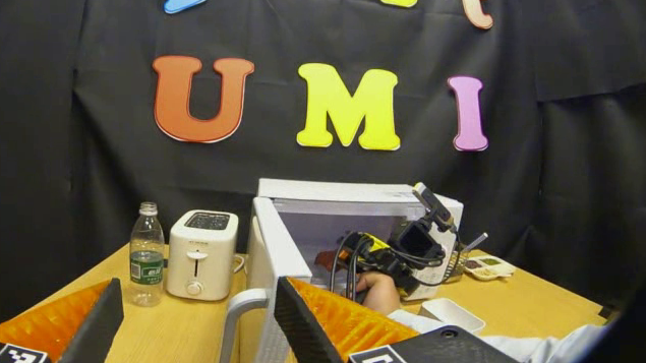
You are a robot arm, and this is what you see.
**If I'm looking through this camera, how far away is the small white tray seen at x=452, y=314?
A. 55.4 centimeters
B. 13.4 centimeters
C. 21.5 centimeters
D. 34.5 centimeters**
A.

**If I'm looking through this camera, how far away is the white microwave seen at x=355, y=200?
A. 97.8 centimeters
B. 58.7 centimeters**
B.

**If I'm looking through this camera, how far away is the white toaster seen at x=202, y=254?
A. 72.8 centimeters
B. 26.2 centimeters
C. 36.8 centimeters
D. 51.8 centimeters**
D.

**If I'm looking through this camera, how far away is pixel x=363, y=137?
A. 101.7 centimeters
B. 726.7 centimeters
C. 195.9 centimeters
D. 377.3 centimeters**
A.

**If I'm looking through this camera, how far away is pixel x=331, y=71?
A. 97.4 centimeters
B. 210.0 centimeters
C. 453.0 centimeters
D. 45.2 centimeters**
A.

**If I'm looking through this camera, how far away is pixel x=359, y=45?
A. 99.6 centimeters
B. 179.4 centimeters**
A.

